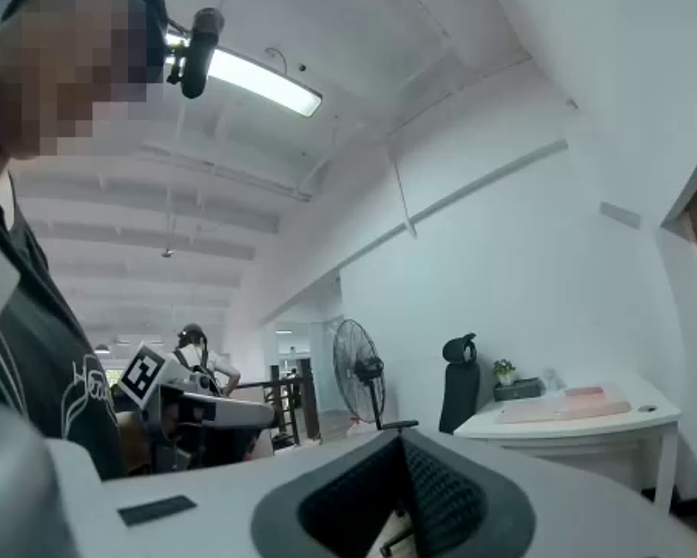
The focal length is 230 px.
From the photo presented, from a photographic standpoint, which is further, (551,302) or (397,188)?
(397,188)

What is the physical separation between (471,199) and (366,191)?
113.5 cm

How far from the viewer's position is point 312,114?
168.4 centimetres

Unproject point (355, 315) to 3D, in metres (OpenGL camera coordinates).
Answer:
(0.061, -0.347, -2.227)

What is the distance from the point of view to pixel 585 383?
69.1 centimetres

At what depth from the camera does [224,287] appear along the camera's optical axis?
5.161 metres

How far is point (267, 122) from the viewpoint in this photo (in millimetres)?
2284

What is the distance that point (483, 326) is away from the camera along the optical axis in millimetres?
1214

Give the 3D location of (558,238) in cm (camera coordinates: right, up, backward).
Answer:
(110.6, 26.2, -92.8)

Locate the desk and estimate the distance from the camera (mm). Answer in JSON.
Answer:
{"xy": [591, 429], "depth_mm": 344}

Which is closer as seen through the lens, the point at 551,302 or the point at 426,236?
the point at 551,302

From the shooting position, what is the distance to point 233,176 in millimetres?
2685

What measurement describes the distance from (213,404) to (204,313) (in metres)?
6.022

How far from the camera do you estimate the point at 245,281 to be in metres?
5.621

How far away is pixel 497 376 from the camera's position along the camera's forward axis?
3.262 feet

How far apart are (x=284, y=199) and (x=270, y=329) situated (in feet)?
7.462

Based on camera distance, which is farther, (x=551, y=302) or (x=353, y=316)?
(x=353, y=316)

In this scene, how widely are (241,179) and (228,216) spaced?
106.9 centimetres
